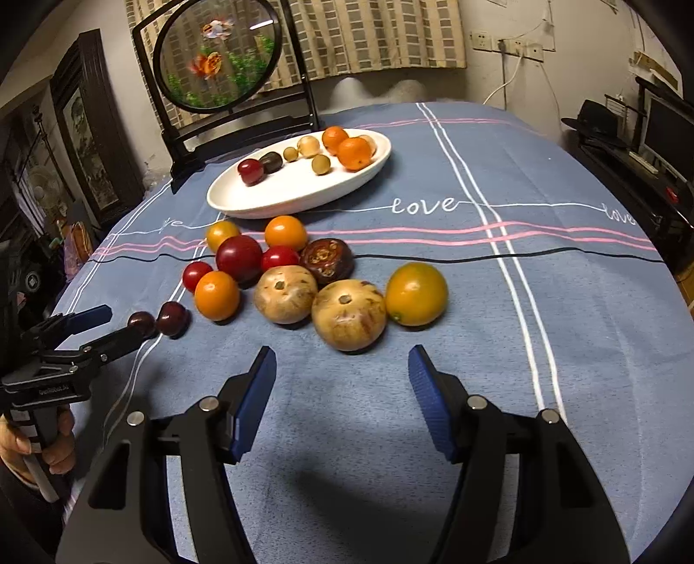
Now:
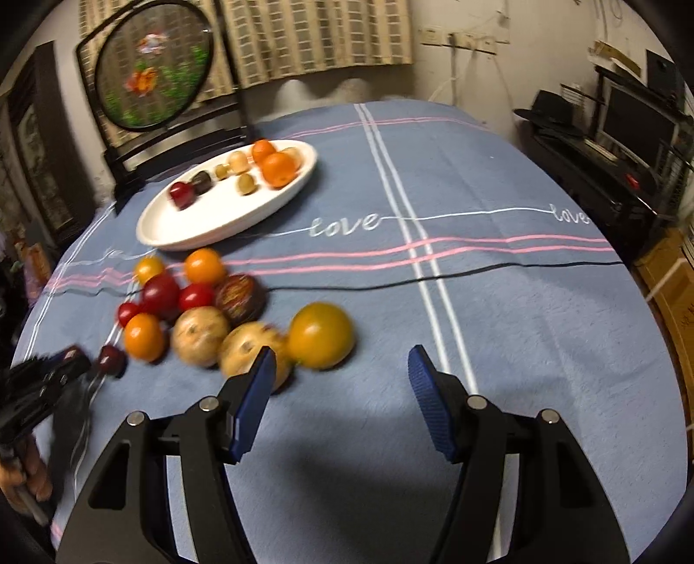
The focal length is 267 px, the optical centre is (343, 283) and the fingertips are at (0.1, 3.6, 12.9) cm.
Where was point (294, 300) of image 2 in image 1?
[383, 266]
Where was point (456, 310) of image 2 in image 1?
[530, 284]
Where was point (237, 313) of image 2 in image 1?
[327, 273]
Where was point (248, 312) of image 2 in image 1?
[337, 274]
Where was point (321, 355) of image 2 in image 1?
[419, 311]
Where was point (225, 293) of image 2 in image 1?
[313, 254]
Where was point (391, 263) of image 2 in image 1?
[470, 241]
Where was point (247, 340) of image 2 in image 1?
[344, 293]
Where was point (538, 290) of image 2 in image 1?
[597, 273]
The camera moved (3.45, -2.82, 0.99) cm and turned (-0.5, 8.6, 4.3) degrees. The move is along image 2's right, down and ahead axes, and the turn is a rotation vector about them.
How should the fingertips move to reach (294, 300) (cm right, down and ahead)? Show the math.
Match in image 1: (383, 266)
Lens distortion: small
With the camera's turn undone = (383, 266) rotated by (0.5, -8.6, -4.3) degrees = (341, 262)
Parallax in x = 341 − 294 = 47 px
Pixels from centre = 341 − 343 = -2 px
Depth = (focal length × move right − pixels from centre × move ahead) / parallax = (267 × 3.45 − (-2) × 0.99) / 47 = (921.15 − (-1.98)) / 47 = 923.13 / 47 = 19.6 cm
Right of the camera = (x − centre x) × depth / focal length = (294 − 343) × 19.6 / 267 = -3.6 cm
Down from the camera = (y − centre y) × depth / focal length = (300 − 283) × 19.6 / 267 = 1.2 cm
Offset = (right, down, depth) − fingertips = (-3.6, 1.2, 19.6) − (0.1, 3.6, 12.9) = (-3.7, -2.4, 6.7) cm
Between the fingers? no
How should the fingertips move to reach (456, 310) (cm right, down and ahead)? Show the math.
Match in image 1: (530, 284)
Lens distortion: too large to triangulate
Depth by eye ≈ 16.8 cm
Right of the camera ≈ 7.6 cm
Down from the camera ≈ 1.8 cm
Offset = (right, down, depth) − fingertips = (7.6, 1.8, 16.8) − (0.1, 3.6, 12.9) = (7.5, -1.8, 3.9) cm
Between the fingers? no
